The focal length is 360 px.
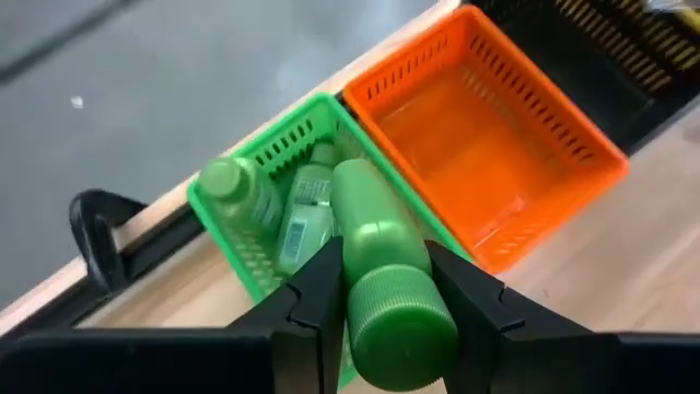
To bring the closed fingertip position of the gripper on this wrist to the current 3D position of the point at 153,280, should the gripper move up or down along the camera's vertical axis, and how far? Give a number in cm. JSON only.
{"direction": "down", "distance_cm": 4.2}

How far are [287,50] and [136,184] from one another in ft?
2.315

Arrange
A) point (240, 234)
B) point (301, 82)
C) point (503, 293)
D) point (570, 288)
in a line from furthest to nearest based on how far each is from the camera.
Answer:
point (301, 82) → point (570, 288) → point (240, 234) → point (503, 293)

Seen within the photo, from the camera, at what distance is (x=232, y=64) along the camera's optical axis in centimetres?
129.3

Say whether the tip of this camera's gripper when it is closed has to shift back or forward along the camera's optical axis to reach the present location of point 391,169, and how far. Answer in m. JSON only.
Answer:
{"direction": "forward", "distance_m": 0.109}

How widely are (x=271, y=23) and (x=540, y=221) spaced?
1.369 metres

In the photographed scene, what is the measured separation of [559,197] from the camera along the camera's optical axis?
23.8 centimetres

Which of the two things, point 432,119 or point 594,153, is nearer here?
point 594,153

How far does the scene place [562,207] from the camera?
8.51 inches

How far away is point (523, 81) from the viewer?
0.789ft

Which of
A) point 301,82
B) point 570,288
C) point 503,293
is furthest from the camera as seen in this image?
point 301,82

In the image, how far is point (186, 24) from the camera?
1.345 metres

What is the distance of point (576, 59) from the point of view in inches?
11.50

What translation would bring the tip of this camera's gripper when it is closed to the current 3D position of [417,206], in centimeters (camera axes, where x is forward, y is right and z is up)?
(10.2, 2.9, 1.6)

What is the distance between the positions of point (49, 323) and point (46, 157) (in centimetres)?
132.7

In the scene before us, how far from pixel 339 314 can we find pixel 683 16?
315 mm

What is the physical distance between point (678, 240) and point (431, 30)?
0.772 ft

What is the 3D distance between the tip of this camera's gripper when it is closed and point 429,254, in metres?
0.019

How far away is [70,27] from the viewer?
1.357 meters

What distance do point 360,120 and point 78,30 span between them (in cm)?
166.3

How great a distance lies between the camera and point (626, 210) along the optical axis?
0.863ft

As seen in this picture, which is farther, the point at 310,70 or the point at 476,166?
the point at 310,70

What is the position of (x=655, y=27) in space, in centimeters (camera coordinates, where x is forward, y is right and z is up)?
(25.4, 22.0, 12.5)

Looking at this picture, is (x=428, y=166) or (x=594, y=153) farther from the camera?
(x=428, y=166)

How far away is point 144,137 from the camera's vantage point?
1232 mm

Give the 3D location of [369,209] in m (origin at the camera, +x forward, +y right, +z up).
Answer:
(0.102, 0.005, -0.003)

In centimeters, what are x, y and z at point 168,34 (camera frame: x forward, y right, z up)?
(133.6, -69.7, 63.1)
